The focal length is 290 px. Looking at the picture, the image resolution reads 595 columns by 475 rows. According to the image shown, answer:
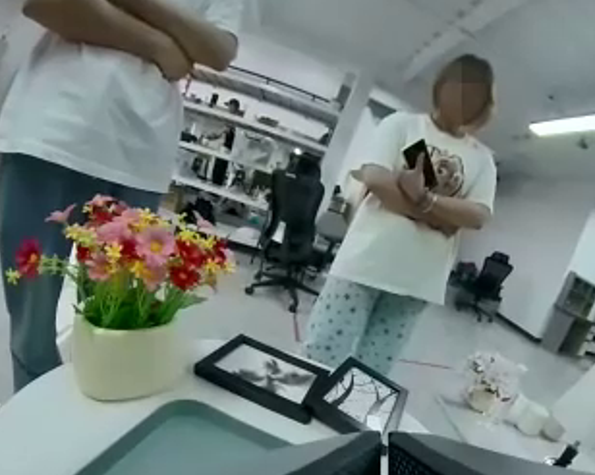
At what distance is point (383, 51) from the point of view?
3.113 metres

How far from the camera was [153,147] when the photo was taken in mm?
569

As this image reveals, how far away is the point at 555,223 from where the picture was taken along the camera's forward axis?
11.078 ft

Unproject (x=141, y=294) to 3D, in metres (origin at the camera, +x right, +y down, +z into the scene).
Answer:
(-0.144, 0.047, 0.264)

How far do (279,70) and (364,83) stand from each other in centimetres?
113.1

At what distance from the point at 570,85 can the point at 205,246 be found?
10.886 ft

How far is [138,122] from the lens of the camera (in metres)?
0.522

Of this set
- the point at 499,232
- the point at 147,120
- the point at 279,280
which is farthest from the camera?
the point at 499,232

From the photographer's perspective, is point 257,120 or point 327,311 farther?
point 257,120

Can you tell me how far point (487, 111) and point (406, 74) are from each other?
3.008 meters

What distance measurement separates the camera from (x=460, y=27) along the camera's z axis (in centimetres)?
201.2

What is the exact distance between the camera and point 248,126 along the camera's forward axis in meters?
3.196

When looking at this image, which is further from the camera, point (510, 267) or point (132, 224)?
point (510, 267)

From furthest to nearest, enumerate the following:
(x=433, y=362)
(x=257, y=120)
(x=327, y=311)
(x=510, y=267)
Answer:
(x=510, y=267)
(x=257, y=120)
(x=433, y=362)
(x=327, y=311)

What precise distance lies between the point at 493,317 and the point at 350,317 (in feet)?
14.217

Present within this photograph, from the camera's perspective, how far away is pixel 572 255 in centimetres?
300.0

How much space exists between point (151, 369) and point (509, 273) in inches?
190.29

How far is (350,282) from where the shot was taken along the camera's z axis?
0.860 metres

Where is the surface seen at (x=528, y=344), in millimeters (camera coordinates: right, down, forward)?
(3183, 1445, 3043)

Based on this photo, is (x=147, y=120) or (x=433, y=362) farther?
(x=433, y=362)

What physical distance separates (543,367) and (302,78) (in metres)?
4.775

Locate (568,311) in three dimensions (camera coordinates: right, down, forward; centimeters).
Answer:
(384.0, 95.3, 291.7)

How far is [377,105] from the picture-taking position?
4.100 meters
